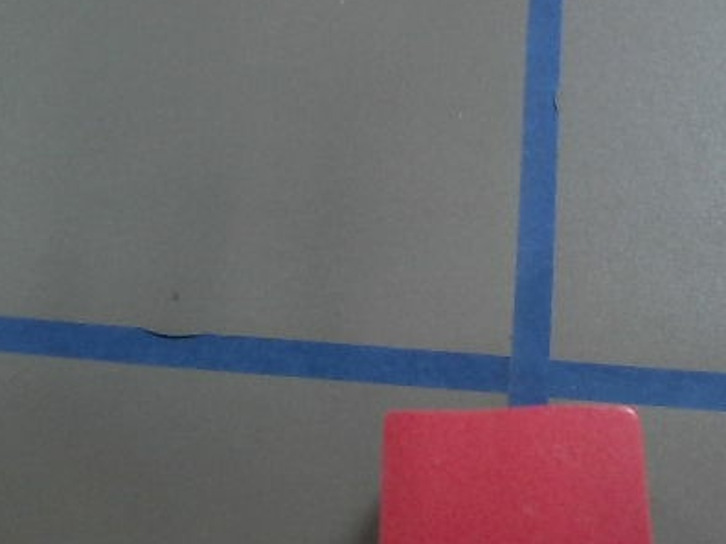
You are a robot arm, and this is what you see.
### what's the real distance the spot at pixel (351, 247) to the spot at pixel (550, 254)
54 mm

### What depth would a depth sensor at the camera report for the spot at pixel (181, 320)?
234 mm

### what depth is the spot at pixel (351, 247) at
236 mm

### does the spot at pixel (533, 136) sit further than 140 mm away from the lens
Yep

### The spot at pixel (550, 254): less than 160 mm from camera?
Nope

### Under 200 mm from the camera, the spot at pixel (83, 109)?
Nope

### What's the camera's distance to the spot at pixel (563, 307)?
221 mm

